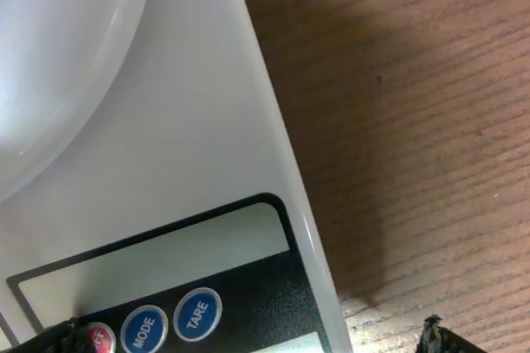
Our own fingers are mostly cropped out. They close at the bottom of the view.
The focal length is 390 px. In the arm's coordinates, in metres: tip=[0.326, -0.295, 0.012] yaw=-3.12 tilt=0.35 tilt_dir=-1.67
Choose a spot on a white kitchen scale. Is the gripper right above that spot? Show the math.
White kitchen scale: at (153, 242)
Where the gripper would land: (253, 344)
Offset right in the image: about -0.023 m
Offset up in the image: about 0.028 m
Image right, in the arm's axes = (cos(yaw), sin(yaw)) = (cos(-3.12), sin(-3.12)) = (-1.000, -0.022)
Image up, in the arm's axes = (-sin(yaw), cos(yaw)) = (0.022, -1.000)
Move = offset right * image right + offset up * image up = -0.023 * (-1.000, -0.022) + 0.028 * (0.022, -1.000) = (0.024, -0.027) m
Target = tip + move = (0.326, -0.295) + (0.024, -0.027) = (0.350, -0.322) m
Distance to move = sqrt(0.024^2 + (-0.027)^2) = 0.036 m
Lined up (within 0.02 m)? 0.036 >= 0.02, so no
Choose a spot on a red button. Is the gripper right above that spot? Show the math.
Red button: at (101, 332)
Where the gripper would land: (253, 344)
Offset right in the image: about -0.038 m
Offset up in the image: about 0.004 m
Image right, in the arm's axes = (cos(yaw), sin(yaw)) = (cos(-3.12), sin(-3.12)) = (-1.000, -0.022)
Image up, in the arm's axes = (-sin(yaw), cos(yaw)) = (0.022, -1.000)
Move = offset right * image right + offset up * image up = -0.038 * (-1.000, -0.022) + 0.004 * (0.022, -1.000) = (0.038, -0.003) m
Target = tip + move = (0.326, -0.295) + (0.038, -0.003) = (0.364, -0.298) m
Distance to move = sqrt(0.038^2 + (-0.003)^2) = 0.038 m
Lined up (within 0.02 m)? 0.038 >= 0.02, so no
